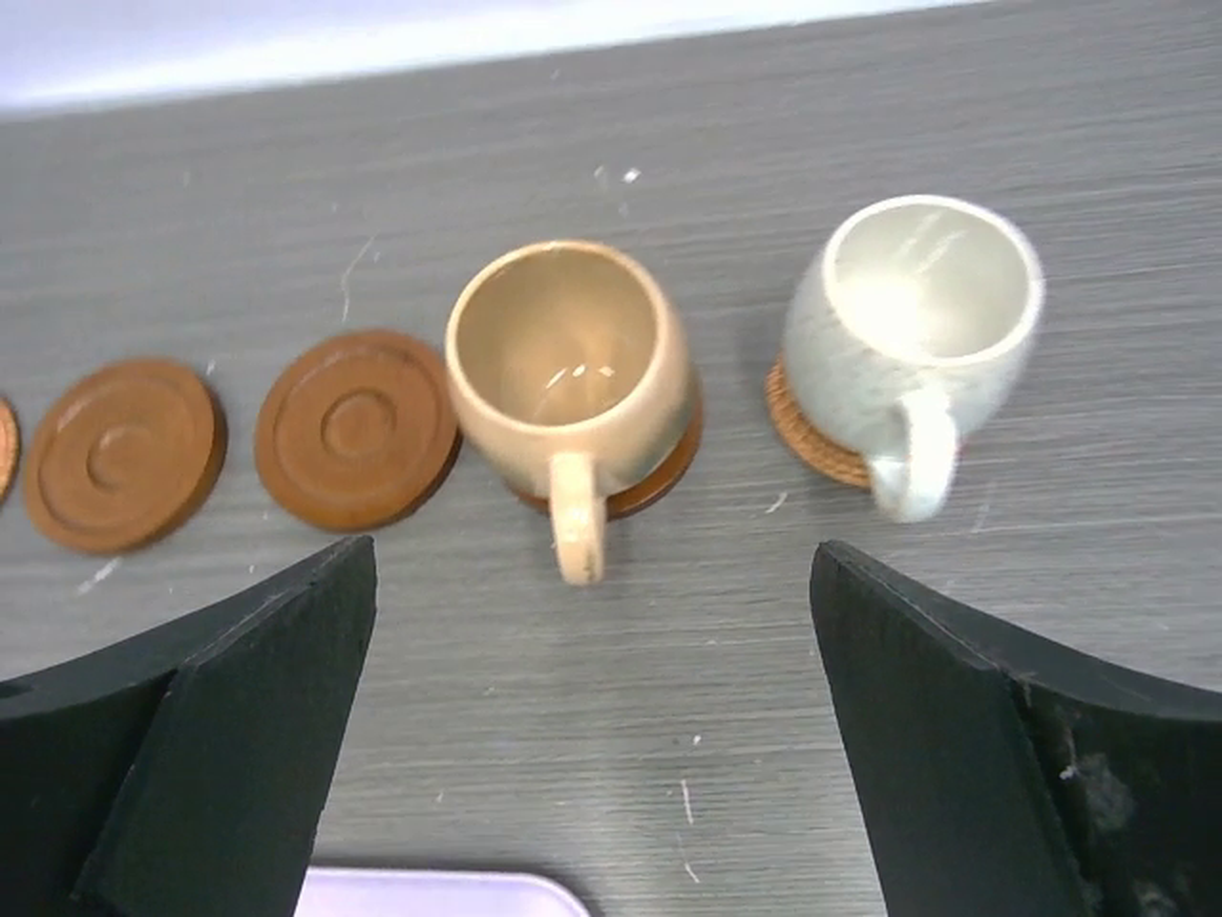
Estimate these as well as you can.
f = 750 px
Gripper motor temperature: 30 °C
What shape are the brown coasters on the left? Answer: Round, flat discs
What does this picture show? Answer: Two mugs stand on coasters on a grey wood-grain surface, with more brown coasters to their left and two dark gripper fingers in the foreground.
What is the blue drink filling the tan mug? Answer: There is no blue drink in the tan mug; it looks empty.
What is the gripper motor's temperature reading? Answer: The gripper motor temperature reads 30 °C.
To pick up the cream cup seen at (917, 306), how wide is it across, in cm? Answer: 9.0
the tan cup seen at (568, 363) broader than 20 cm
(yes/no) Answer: no
